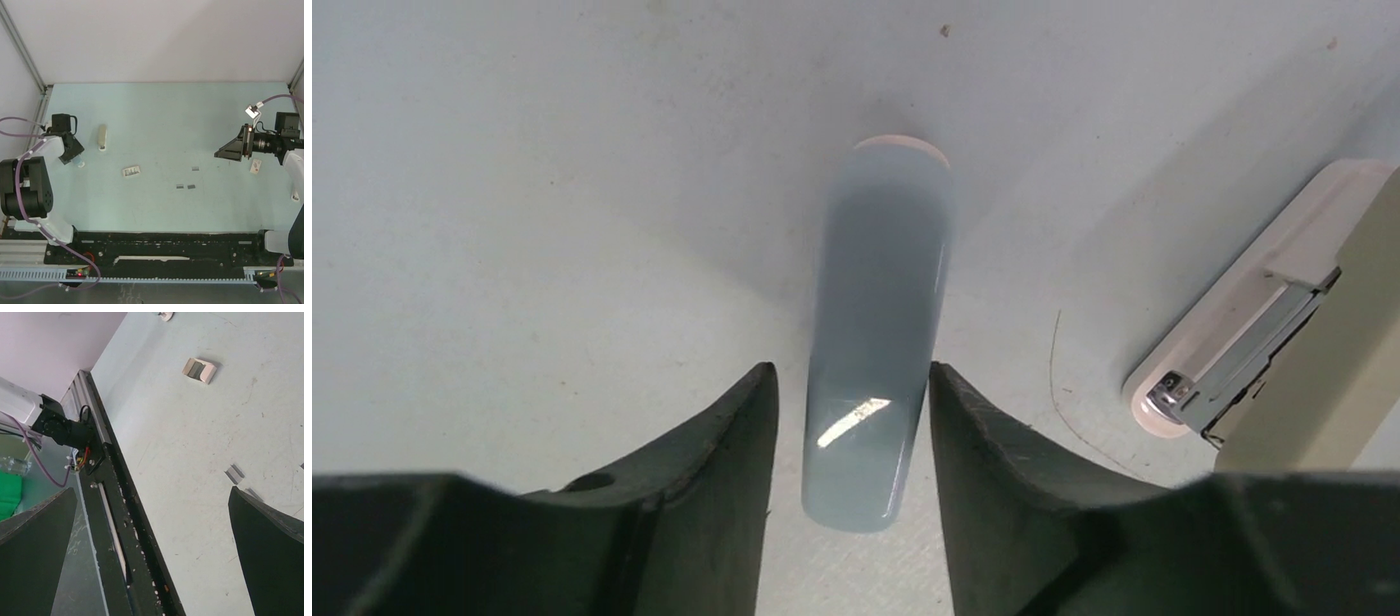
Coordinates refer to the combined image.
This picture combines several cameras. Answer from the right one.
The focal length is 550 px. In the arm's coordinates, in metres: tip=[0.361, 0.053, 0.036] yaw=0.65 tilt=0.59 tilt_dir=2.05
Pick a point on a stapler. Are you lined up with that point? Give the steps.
Stapler: at (878, 320)
Spot straight below the gripper: (853, 375)
Gap right in the image ≈ 0.004 m
Gap up in the image ≈ 0.022 m
Image right, in the arm's axes = (cos(yaw), sin(yaw)) = (cos(0.65), sin(0.65)) = (0.796, 0.605)
Image up, in the arm's axes = (-sin(yaw), cos(yaw)) = (-0.605, 0.796)
Move = gap right × image right + gap up × image up = 0.004 × (0.796, 0.605) + 0.022 × (-0.605, 0.796) = (-0.010, 0.020) m
Target = tip + move = (0.361, 0.053) + (-0.010, 0.020) = (0.351, 0.073) m
Distance to move = √((-0.010)² + 0.020²) = 0.022 m
Lined up (within 0.02 m)? 0.022 ≥ 0.02, so no
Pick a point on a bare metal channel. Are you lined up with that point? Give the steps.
Bare metal channel: at (1243, 353)
Spot straight below the gripper: (853, 375)
Gap right in the image ≈ 0.118 m
Gap up in the image ≈ 0.000 m
Image right, in the arm's axes = (cos(yaw), sin(yaw)) = (cos(0.65), sin(0.65)) = (0.796, 0.605)
Image up, in the arm's axes = (-sin(yaw), cos(yaw)) = (-0.605, 0.796)
Move = gap right × image right + gap up × image up = 0.118 × (0.796, 0.605) + 0.000 × (-0.605, 0.796) = (0.094, 0.071) m
Target = tip + move = (0.361, 0.053) + (0.094, 0.071) = (0.455, 0.124) m
Distance to move = √(0.094² + 0.071²) = 0.118 m
Lined up (within 0.02 m)? 0.118 ≥ 0.02, so no
